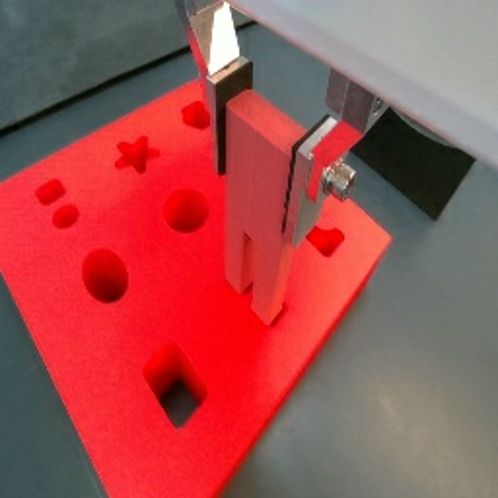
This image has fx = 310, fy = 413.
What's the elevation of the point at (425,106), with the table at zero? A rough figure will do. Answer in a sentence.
Its height is 191mm.
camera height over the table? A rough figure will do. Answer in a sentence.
The camera is at 224mm.
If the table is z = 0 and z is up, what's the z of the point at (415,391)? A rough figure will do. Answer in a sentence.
Its height is 0mm.
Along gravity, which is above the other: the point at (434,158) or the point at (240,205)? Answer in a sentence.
It's the point at (240,205).
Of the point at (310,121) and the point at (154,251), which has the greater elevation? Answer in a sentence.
The point at (154,251) is higher.
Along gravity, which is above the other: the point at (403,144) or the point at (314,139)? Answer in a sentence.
The point at (314,139) is higher.
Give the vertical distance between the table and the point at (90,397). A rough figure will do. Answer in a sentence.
It's 50mm up.
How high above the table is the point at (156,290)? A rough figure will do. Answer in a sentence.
It's 49mm up.
